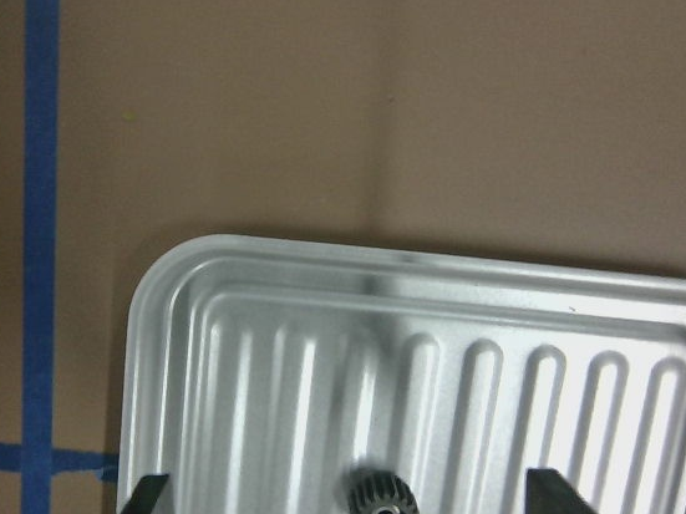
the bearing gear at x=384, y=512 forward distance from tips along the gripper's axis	26 mm
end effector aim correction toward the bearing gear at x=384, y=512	15 mm to the right, then 22 mm down
